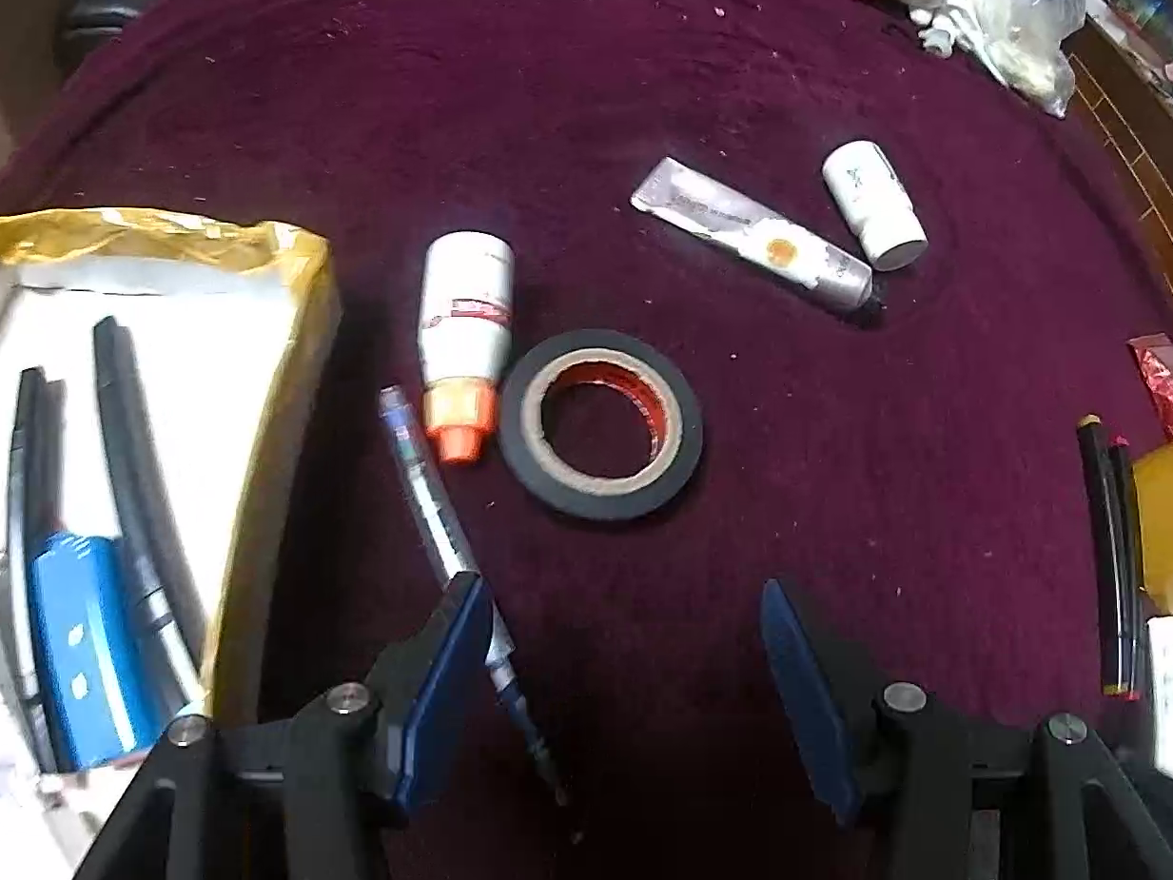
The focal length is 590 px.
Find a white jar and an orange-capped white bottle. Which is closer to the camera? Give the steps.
White jar: pixel (875, 205), depth ≈ 22.9 cm
Orange-capped white bottle: pixel (466, 334), depth ≈ 16.0 cm
Compare the depths: 16.0 < 22.9
Answer: orange-capped white bottle
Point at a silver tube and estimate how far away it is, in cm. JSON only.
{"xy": [752, 234], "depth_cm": 22.0}
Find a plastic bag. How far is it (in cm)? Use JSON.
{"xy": [1023, 6], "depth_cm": 34.8}
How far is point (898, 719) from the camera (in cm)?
6.8
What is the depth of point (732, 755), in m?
0.152
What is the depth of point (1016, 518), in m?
0.211
